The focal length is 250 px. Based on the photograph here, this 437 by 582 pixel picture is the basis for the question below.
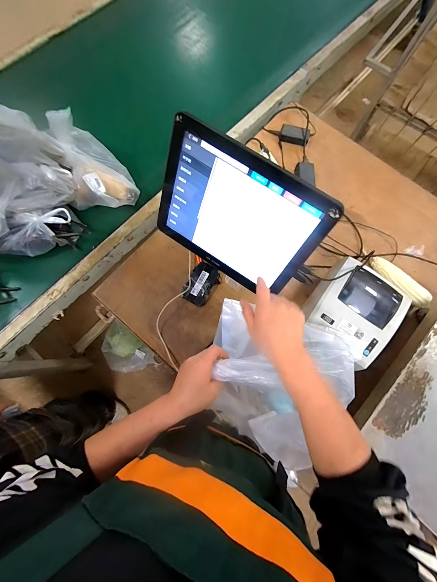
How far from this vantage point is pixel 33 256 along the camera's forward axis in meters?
0.71

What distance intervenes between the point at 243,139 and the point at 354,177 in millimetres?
398

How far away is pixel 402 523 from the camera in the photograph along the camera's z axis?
28.1cm

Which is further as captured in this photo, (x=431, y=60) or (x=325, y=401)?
(x=431, y=60)

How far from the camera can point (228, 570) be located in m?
0.22

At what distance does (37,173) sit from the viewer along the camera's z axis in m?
0.66

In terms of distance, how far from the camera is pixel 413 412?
55.6 cm

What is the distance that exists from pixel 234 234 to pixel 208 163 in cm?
15.7

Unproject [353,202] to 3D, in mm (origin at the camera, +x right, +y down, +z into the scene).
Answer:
(438, -287, 810)

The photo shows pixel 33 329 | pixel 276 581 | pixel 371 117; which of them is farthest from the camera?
pixel 371 117

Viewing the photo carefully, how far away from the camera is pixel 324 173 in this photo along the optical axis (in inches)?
33.11

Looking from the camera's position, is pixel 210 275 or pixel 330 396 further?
pixel 210 275

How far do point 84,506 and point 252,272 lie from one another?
0.48 meters

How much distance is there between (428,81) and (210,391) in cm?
151.0

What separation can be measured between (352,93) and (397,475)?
220.3 cm

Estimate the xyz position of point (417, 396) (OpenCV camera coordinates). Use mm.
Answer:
(448, 239, 563)

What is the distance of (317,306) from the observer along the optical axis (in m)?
0.59

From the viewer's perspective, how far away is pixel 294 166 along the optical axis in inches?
33.08

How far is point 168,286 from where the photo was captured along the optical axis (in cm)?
72.2

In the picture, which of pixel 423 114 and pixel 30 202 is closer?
pixel 30 202

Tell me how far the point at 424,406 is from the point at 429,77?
4.302ft

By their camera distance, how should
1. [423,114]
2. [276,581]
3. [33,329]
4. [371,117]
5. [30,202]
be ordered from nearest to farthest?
[276,581]
[30,202]
[33,329]
[423,114]
[371,117]

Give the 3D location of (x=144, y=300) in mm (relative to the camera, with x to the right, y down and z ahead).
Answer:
(-218, 27, 731)
